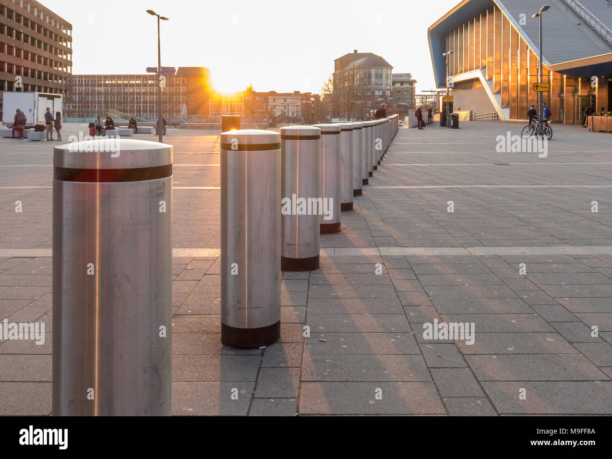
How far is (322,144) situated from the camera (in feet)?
23.2

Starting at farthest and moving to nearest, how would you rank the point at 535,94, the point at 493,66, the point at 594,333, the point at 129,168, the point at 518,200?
the point at 493,66 > the point at 535,94 > the point at 518,200 > the point at 594,333 > the point at 129,168

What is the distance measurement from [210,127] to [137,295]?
66288 mm

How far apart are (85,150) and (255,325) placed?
1.91 meters

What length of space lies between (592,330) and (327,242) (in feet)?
10.8

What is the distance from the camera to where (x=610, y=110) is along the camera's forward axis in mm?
45120

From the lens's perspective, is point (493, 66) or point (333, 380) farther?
point (493, 66)

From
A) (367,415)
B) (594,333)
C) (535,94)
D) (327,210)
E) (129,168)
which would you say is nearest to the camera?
(129,168)

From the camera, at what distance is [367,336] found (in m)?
4.02

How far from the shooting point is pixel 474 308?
463 centimetres

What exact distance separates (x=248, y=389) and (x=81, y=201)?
1.42 metres

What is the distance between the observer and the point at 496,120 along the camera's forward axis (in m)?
69.7

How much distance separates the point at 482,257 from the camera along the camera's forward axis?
625 cm

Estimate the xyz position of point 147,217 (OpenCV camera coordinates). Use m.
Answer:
(-0.52, -0.04, 2.24)

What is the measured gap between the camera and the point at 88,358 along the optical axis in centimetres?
225

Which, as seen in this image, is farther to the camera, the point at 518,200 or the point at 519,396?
the point at 518,200

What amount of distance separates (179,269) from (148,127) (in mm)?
47300

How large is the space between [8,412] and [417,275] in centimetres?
346

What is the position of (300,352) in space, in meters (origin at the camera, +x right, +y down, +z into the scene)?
(-0.03, 0.68, 3.74)

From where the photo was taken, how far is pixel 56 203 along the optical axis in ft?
7.19

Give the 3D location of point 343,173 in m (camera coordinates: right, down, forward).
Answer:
(0.49, -0.72, 8.74)

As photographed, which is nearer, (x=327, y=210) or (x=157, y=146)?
(x=157, y=146)

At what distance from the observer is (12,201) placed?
10156 millimetres
